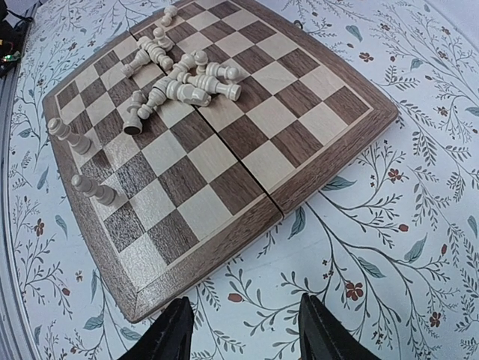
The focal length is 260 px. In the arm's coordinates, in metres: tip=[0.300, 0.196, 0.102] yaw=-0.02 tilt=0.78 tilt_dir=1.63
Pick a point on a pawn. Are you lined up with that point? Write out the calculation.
Pawn: pixel (85, 185)
Going straight down, the gripper lands at: (254, 287)
Error right in the picture ≈ -0.114 m
Error up in the picture ≈ 0.069 m
Picture right, in the arm's axes = (cos(yaw), sin(yaw)) = (cos(-0.02), sin(-0.02)) = (1.000, -0.020)
Picture up, in the arm's axes = (-sin(yaw), cos(yaw)) = (0.020, 1.000)
Move = error right × picture right + error up × picture up = -0.114 × (1.000, -0.020) + 0.069 × (0.020, 1.000) = (-0.113, 0.071) m
Goal = tip + move = (0.300, 0.196) + (-0.113, 0.071) = (0.187, 0.267) m
Length of the move = √((-0.113)² + 0.071²) = 0.133 m
Lined up (within 0.02 m)? 0.133 ≥ 0.02, so no
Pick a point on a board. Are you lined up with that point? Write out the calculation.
Board: pixel (210, 175)
Going straight down, the gripper lands at: (254, 287)
Error right in the picture ≈ -0.029 m
Error up in the picture ≈ 0.082 m
Picture right, in the arm's axes = (cos(yaw), sin(yaw)) = (cos(-0.02), sin(-0.02)) = (1.000, -0.020)
Picture up, in the arm's axes = (-sin(yaw), cos(yaw)) = (0.020, 1.000)
Move = error right × picture right + error up × picture up = -0.029 × (1.000, -0.020) + 0.082 × (0.020, 1.000) = (-0.027, 0.083) m
Goal = tip + move = (0.300, 0.196) + (-0.027, 0.083) = (0.273, 0.279) m
Length of the move = √((-0.027)² + 0.083²) = 0.087 m
Lined up (within 0.02 m)? 0.087 ≥ 0.02, so no
